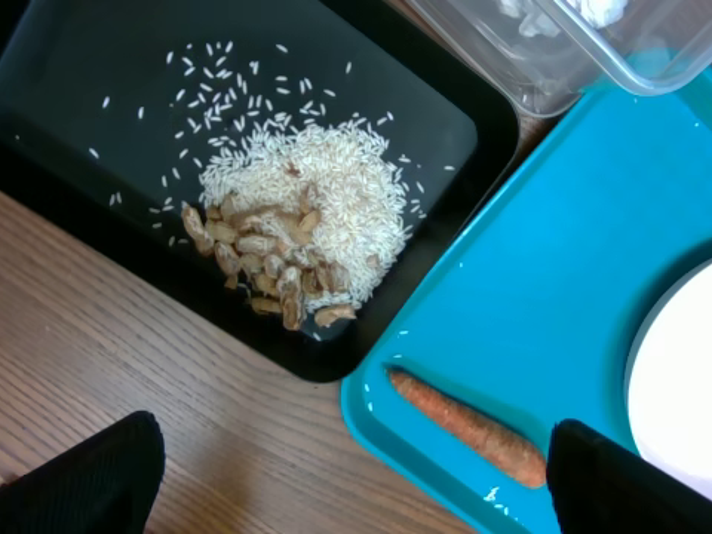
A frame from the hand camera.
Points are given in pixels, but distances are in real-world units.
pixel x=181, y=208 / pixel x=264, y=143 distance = 63 mm.
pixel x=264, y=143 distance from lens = 279 mm.
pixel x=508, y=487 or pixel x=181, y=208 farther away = Pixel x=508, y=487.
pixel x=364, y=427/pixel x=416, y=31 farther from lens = Pixel x=364, y=427.
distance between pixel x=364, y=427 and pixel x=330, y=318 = 77 mm.
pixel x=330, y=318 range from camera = 301 mm.
